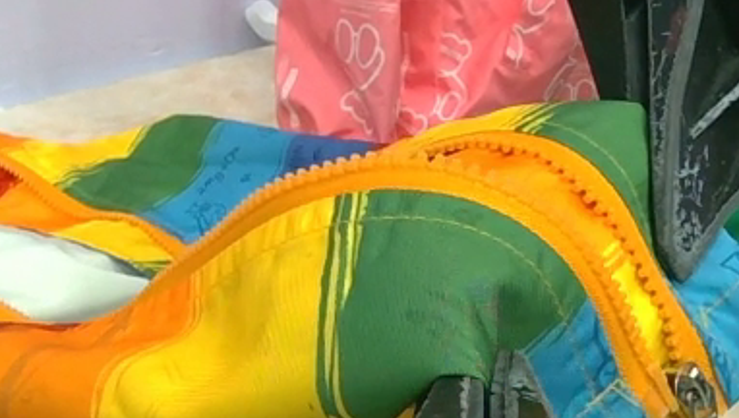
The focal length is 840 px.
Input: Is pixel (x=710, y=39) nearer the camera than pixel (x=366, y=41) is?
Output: yes
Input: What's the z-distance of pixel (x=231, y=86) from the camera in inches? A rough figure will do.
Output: 29
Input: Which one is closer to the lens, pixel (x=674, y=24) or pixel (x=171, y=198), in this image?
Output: pixel (x=674, y=24)
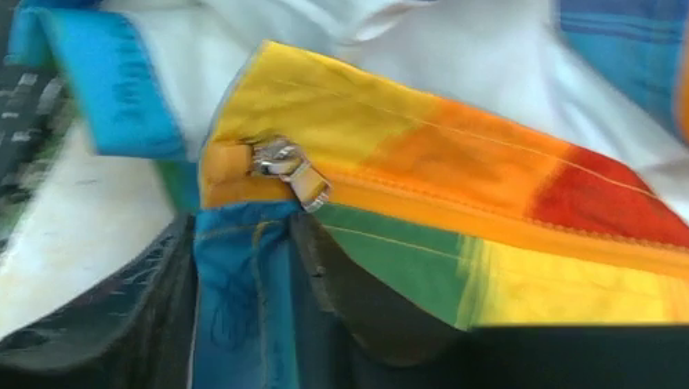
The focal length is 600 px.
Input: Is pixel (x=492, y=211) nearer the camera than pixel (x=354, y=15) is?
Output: no
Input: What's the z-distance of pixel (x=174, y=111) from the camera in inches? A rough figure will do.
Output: 5
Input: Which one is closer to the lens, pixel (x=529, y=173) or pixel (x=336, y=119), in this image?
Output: pixel (x=336, y=119)
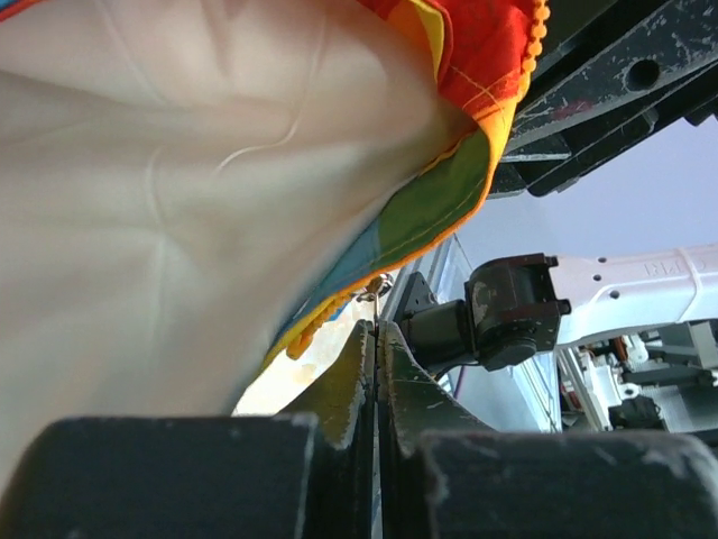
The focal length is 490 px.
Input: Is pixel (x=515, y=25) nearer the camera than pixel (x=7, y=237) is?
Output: yes
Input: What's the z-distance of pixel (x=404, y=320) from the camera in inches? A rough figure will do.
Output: 19
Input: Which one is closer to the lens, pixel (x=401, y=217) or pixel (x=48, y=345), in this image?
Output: pixel (x=401, y=217)
